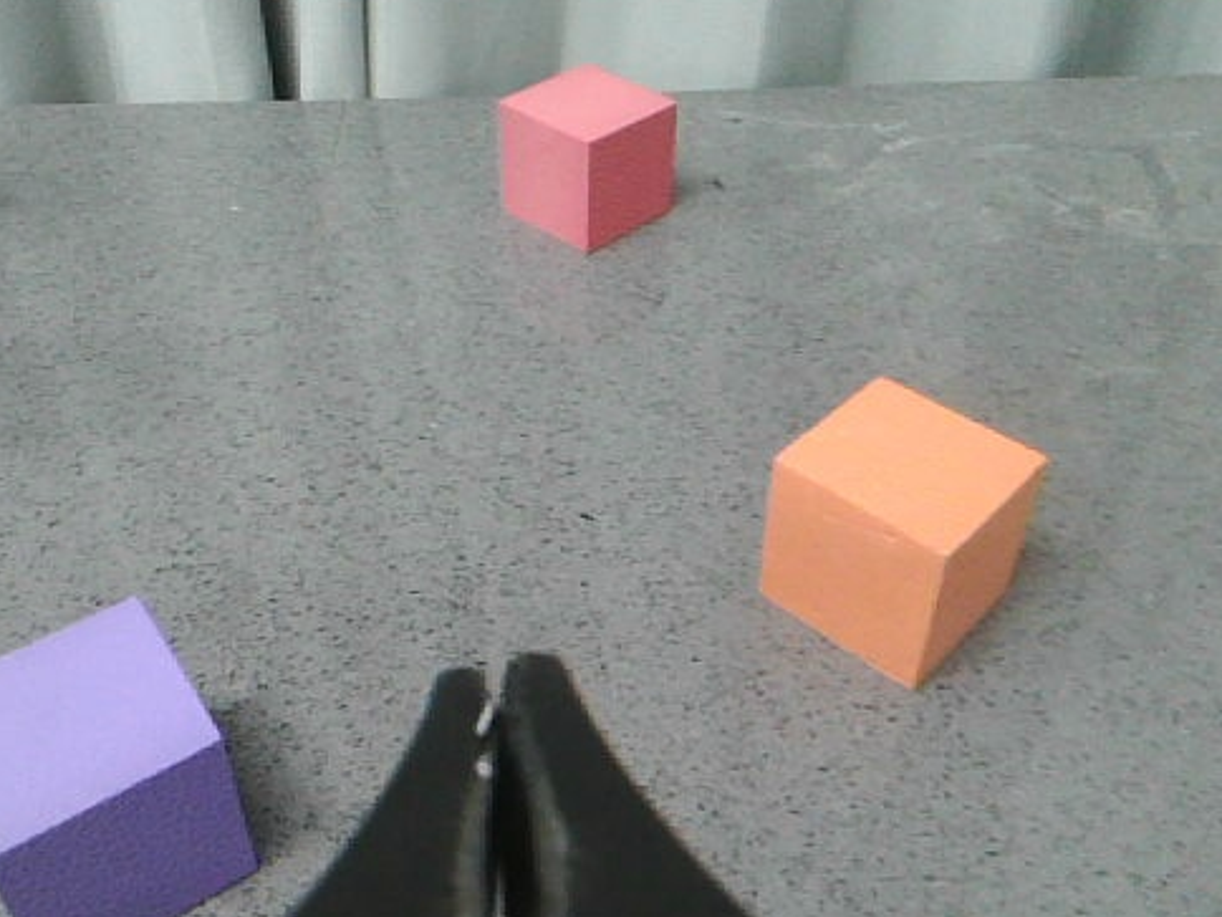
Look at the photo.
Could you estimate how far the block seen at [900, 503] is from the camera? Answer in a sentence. From the lens, the block seen at [900, 503] is about 371 millimetres away.
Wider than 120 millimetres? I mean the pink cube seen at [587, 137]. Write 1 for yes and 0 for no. 0
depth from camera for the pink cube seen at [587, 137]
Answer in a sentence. The estimated depth of the pink cube seen at [587, 137] from the camera is 565 millimetres.
